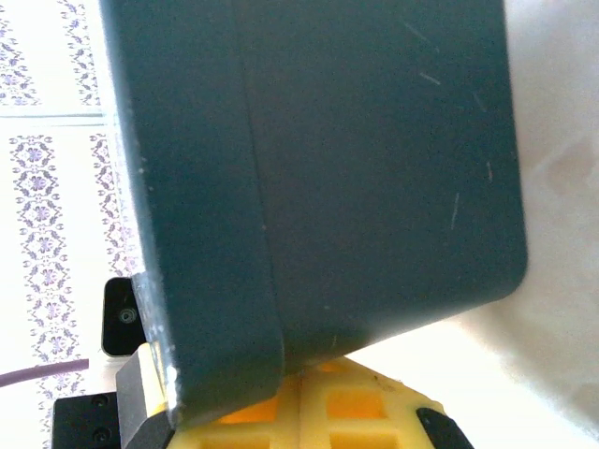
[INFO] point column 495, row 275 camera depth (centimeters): 8
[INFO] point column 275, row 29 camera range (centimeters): 6
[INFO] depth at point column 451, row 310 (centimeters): 8
